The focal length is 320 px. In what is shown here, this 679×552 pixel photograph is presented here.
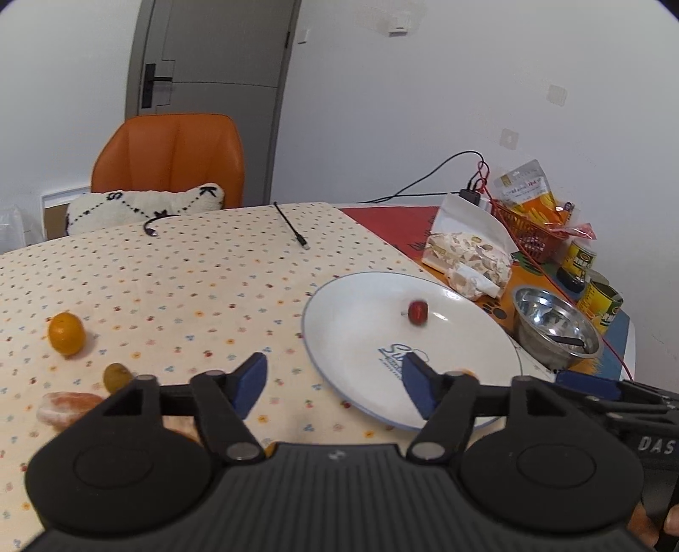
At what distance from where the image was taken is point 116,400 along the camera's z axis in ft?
0.240

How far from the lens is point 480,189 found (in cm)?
65.8

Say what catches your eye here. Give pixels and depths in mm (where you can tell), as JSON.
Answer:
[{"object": "orange chair", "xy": [169, 159], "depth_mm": 780}, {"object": "green fruit", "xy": [116, 376], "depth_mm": 183}, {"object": "white plate", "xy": [356, 297], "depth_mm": 323}, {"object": "dark red fruit", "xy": [417, 312], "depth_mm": 321}, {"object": "cable", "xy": [296, 234]}]

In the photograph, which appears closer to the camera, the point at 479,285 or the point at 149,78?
the point at 479,285

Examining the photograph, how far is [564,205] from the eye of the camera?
2.060ft

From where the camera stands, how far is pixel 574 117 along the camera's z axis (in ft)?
1.784

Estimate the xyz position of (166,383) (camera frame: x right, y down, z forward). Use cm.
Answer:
(-13.5, 7.9, 21.7)

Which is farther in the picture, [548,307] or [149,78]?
[149,78]

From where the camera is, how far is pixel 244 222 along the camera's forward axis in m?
0.502

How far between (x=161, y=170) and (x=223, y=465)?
3.113 feet

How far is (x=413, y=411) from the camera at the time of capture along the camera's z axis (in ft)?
0.765

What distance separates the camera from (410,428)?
183 millimetres

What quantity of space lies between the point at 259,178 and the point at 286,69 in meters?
0.687

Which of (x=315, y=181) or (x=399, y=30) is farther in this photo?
(x=315, y=181)

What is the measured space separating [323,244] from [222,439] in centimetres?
42.2

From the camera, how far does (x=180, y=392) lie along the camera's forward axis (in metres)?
0.088

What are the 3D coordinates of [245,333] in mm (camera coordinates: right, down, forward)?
(-85, 46, 284)

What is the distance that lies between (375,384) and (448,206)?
0.970ft
